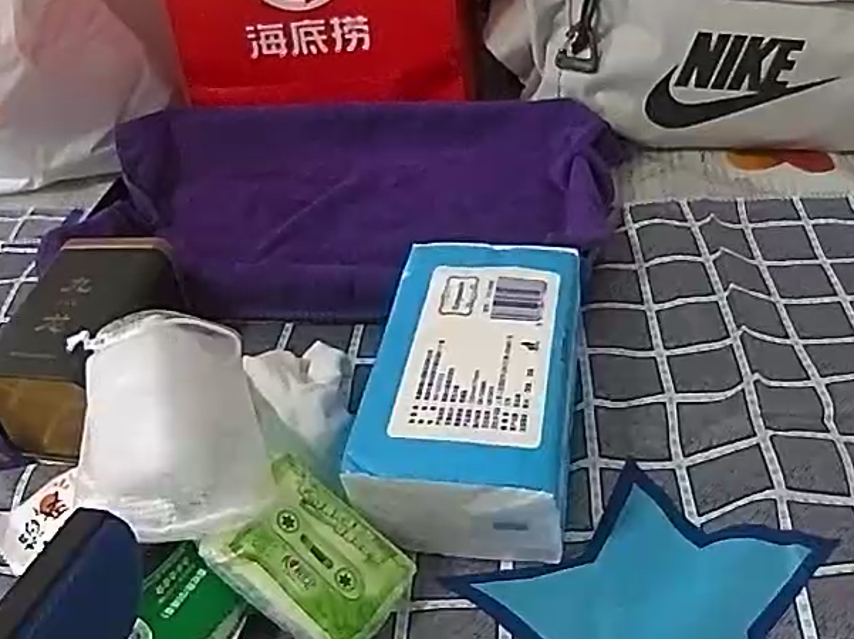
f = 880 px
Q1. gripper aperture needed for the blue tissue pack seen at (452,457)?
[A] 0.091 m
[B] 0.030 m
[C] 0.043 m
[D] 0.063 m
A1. A

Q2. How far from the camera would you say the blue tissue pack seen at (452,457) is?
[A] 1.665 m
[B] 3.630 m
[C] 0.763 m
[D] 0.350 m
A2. D

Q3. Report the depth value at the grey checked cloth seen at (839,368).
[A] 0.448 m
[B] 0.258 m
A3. A

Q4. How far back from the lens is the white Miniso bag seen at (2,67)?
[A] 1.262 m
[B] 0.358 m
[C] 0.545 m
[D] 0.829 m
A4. C

